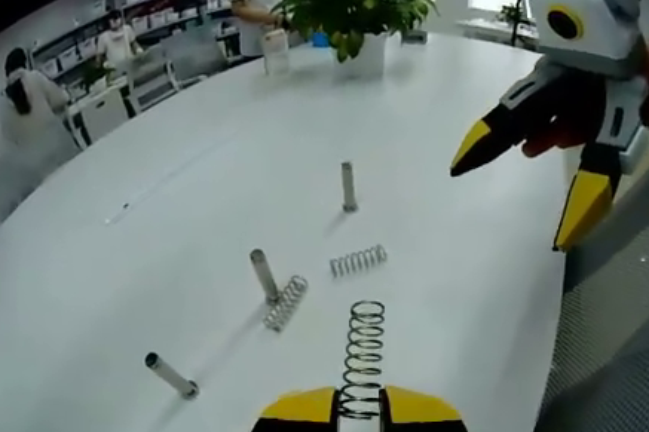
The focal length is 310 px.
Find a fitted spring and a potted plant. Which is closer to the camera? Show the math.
Fitted spring: at (370, 257), depth ≈ 29.6 cm
Potted plant: at (358, 8), depth ≈ 58.0 cm
Compare the depths: 29.6 < 58.0
Closer to the camera: fitted spring
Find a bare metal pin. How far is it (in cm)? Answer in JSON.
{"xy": [186, 388], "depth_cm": 19.2}
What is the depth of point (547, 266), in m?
0.281
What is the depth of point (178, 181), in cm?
42.7
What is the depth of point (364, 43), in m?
0.679
